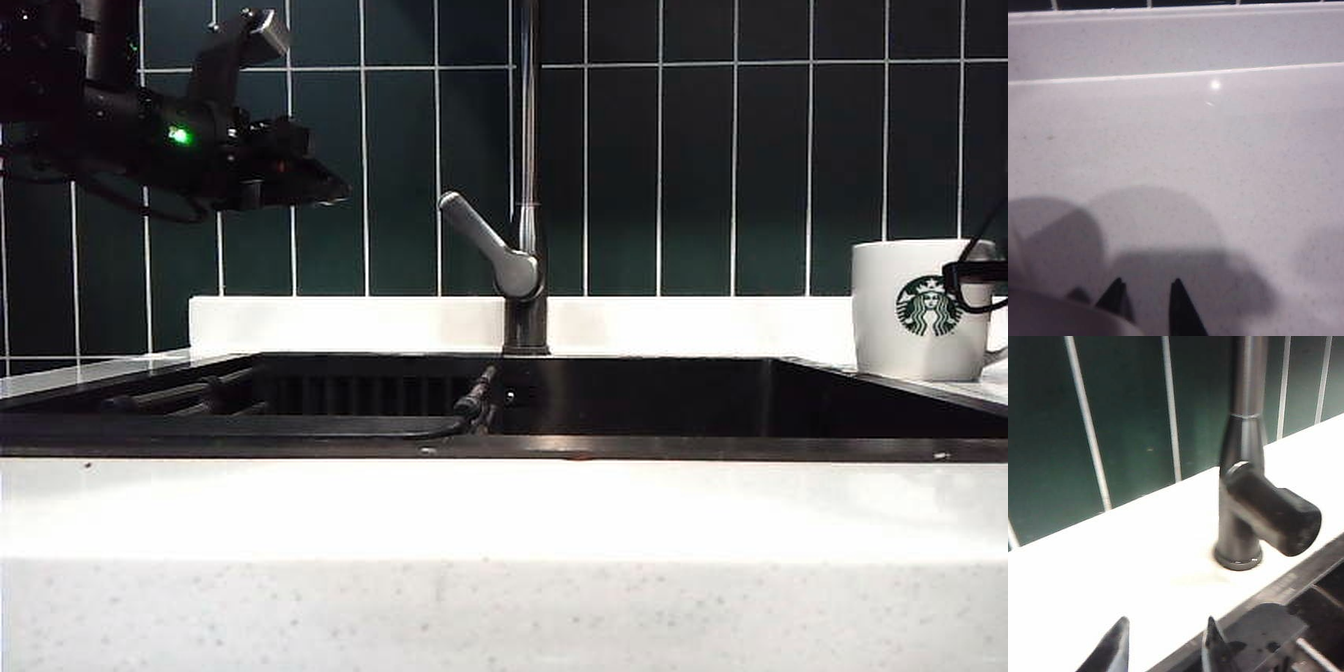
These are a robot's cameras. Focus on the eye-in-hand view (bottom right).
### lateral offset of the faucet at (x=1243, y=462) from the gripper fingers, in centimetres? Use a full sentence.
Measured left/right from the fingertips, the faucet at (x=1243, y=462) sits 4.0 cm to the right.

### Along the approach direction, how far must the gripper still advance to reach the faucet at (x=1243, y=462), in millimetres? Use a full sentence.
Only counting the approach direction, the faucet at (x=1243, y=462) is forward of the fingertip plane by 174 mm.

